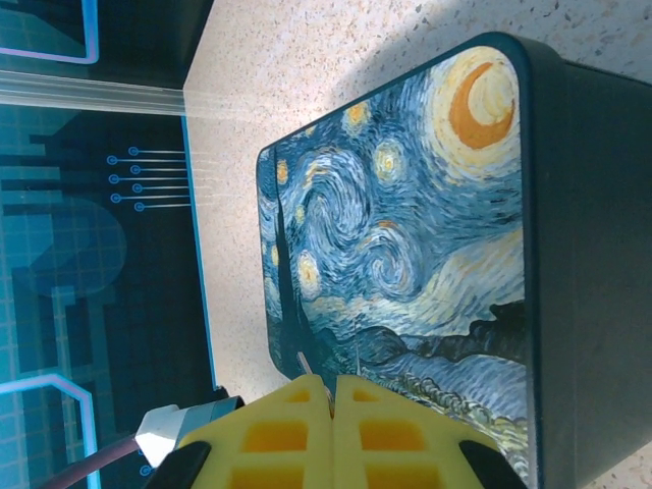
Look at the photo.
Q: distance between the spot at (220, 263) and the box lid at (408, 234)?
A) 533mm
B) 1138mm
A)
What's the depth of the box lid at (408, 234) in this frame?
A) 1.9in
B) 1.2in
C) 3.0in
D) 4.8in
D)
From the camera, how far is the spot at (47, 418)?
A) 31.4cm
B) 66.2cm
B)
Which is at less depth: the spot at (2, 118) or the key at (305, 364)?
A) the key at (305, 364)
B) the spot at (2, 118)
A)
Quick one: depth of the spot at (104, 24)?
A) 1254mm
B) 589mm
B)
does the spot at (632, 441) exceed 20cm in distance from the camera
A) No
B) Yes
A)
